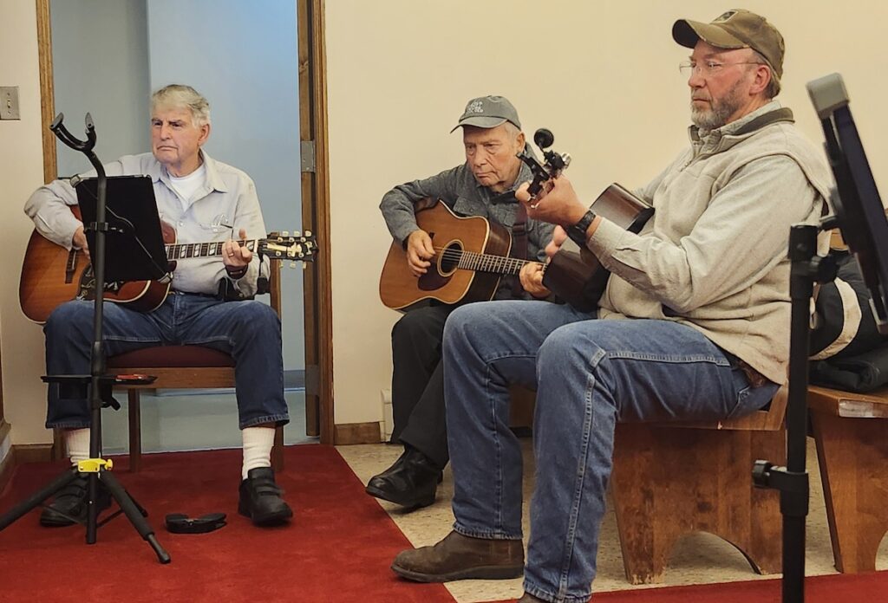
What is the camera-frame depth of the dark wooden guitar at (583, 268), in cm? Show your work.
Edge pixels: (625, 188), (557, 302)
Physical size parallel to the image plane: about 27.6 cm
Size in the image = sqrt((625 - 557)^2 + (302 - 188)^2) = 133 px
Focal length: about 1020 px
Distance = focal length * physical size / size in the image = 1020 * 27.6 / 133 = 211.7 cm
